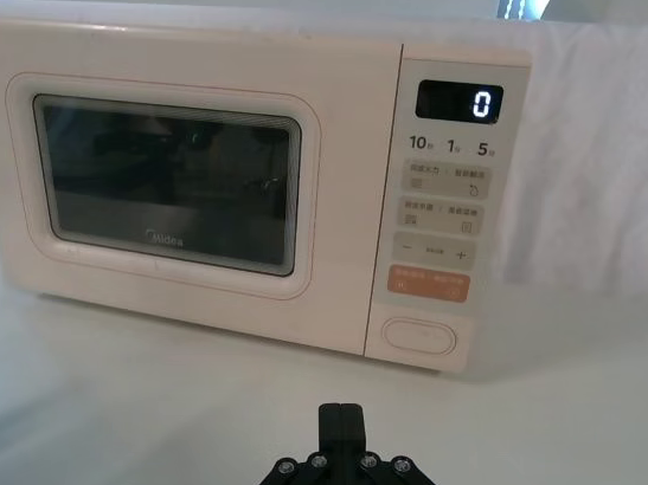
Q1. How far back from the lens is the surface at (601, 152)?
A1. It's roughly 57.7 centimetres from the lens.

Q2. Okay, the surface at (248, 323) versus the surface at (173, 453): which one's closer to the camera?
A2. Closer: the surface at (173, 453)

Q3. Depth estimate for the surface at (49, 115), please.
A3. 36.7 centimetres.

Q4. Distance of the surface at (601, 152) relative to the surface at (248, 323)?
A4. It's about 48.0 centimetres.

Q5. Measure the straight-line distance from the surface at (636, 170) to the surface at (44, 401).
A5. About 66.3 centimetres.

